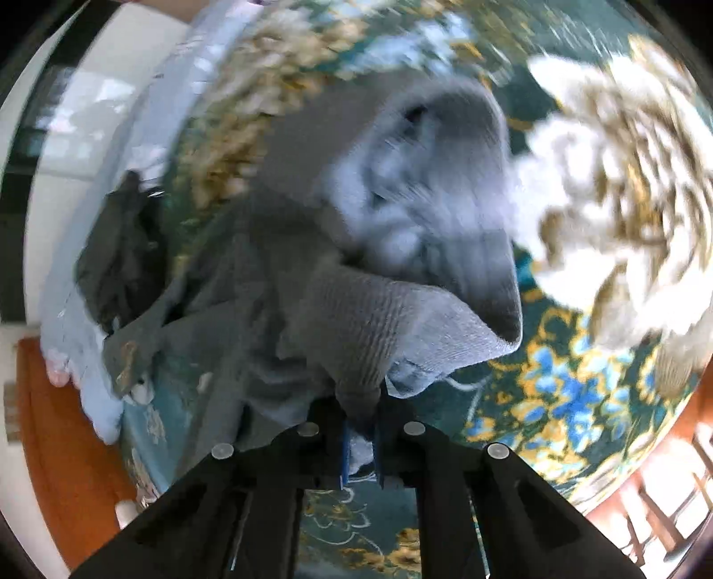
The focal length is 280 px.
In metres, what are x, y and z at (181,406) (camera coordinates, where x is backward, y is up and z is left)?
(-0.335, -0.152, 0.265)

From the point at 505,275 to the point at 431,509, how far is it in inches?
4.47

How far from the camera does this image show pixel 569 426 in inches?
4.31

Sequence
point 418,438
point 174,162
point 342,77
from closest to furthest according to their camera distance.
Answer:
point 418,438 < point 342,77 < point 174,162

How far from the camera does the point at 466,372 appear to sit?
14.1 cm

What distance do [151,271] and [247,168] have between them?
0.743ft

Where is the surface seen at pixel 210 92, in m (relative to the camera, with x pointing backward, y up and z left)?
(-0.308, 0.363, 0.246)

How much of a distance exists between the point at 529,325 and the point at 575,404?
0.056 metres

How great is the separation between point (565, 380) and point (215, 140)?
0.426 metres

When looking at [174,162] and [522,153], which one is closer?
[522,153]

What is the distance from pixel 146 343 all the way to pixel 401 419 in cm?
37.9

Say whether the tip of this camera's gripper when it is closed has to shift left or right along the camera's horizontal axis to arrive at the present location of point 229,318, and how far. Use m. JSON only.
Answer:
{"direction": "left", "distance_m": 0.116}

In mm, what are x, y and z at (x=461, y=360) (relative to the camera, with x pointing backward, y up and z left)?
(-115, -24, -47)

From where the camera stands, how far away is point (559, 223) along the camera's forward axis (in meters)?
0.110

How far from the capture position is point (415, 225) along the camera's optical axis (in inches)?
5.16

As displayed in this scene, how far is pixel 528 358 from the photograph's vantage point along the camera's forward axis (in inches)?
4.85

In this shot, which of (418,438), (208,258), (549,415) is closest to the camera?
(418,438)

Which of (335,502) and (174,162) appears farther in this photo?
(174,162)

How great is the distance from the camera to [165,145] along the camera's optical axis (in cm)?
33.6

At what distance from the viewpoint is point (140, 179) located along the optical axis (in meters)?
0.349

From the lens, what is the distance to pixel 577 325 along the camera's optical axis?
10.9 centimetres

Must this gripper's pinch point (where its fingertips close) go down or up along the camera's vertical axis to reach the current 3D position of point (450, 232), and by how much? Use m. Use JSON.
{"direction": "up", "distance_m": 0.073}

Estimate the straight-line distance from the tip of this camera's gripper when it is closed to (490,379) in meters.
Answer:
0.073

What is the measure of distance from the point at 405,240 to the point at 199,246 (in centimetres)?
20.8

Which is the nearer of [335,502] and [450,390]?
[450,390]

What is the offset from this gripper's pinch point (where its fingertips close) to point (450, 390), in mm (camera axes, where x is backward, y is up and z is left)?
(-16, -11, -53)

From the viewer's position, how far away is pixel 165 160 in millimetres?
354
